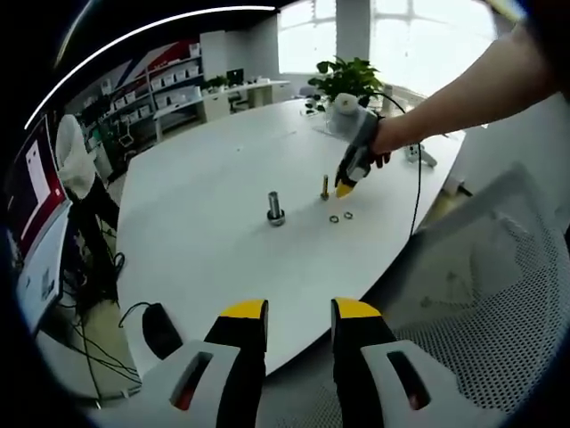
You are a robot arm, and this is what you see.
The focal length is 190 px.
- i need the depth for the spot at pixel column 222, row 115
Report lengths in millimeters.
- around 2507 millimeters
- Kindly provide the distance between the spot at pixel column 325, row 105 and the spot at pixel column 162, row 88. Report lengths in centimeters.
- around 490.8 centimeters
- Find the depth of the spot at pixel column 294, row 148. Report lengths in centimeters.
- around 60.9 centimeters
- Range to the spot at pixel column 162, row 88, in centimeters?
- around 299.1 centimeters
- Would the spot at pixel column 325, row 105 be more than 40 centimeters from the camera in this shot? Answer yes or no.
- yes
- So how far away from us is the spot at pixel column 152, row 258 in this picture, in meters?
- around 0.309 meters
